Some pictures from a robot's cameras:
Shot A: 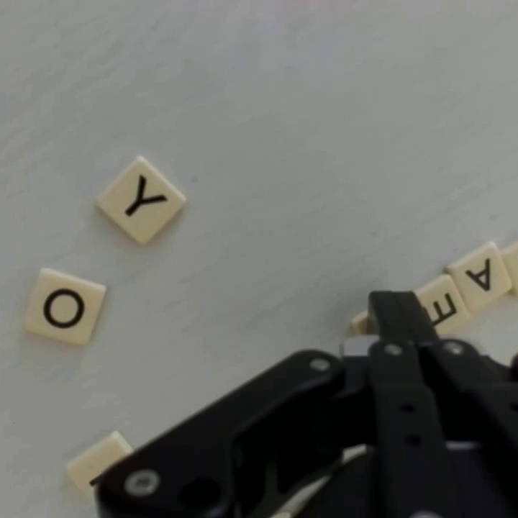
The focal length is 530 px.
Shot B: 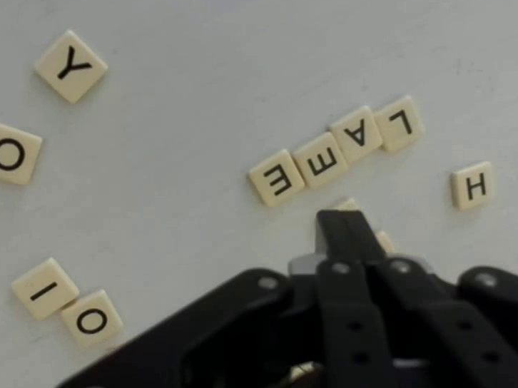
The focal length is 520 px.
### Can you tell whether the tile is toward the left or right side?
right

